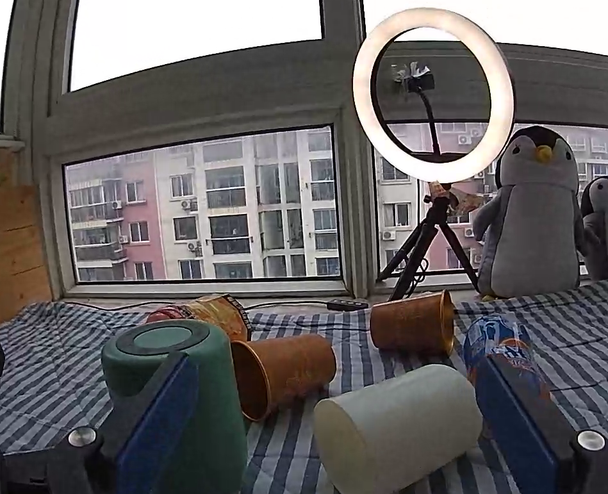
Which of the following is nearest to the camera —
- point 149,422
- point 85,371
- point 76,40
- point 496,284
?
point 149,422

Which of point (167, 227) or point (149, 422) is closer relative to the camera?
point (149, 422)

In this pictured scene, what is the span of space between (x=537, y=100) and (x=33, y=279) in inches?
41.94

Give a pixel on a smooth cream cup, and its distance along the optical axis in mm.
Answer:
(397,432), 198 mm

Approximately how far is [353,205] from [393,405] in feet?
1.574

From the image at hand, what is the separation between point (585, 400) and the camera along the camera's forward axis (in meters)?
0.258

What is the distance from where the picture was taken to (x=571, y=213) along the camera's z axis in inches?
20.86

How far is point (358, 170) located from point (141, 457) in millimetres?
620

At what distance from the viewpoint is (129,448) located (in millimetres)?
72

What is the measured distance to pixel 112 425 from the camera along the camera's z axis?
0.255 ft

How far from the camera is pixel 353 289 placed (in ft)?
2.268

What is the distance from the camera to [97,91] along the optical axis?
0.696 m

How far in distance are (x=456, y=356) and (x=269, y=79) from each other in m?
0.528

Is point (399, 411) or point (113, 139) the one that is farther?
point (113, 139)

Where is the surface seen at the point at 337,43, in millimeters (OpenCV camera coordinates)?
(53, -350, 616)

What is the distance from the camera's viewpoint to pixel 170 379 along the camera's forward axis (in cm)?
9.9

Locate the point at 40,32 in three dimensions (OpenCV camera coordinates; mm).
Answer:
(-643, -506, 687)

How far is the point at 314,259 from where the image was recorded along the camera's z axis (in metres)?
0.756
